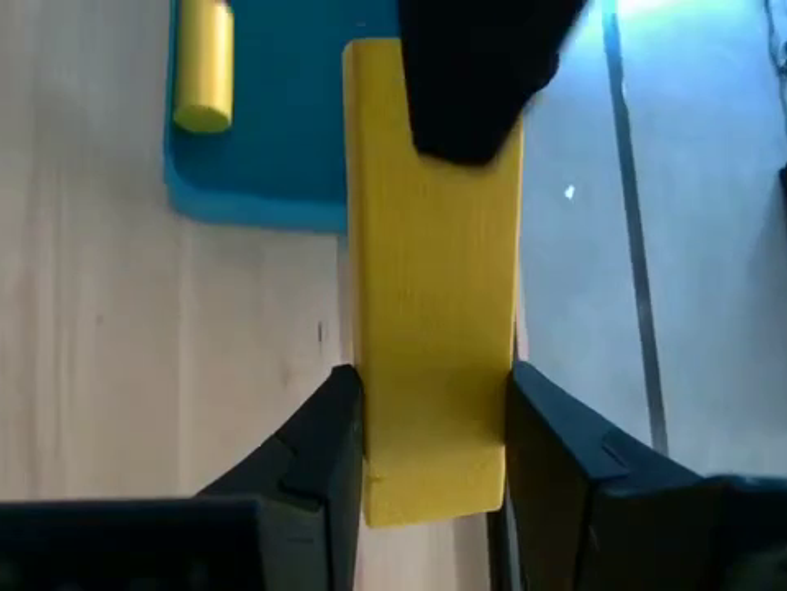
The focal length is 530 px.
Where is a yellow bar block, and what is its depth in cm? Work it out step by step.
Location: (433, 210)
Opposite edges: (356, 283), (515, 277)
Apparent span = sqrt((515 - 356)^2 + (283 - 277)^2) = 159 px
Real span ≈ 2.8 cm
Distance = focal length * real span / apparent span = 530 * 2.8 / 159 = 9.3 cm
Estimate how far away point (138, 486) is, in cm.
25.3
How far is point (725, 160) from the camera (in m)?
2.10
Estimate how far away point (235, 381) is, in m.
0.28
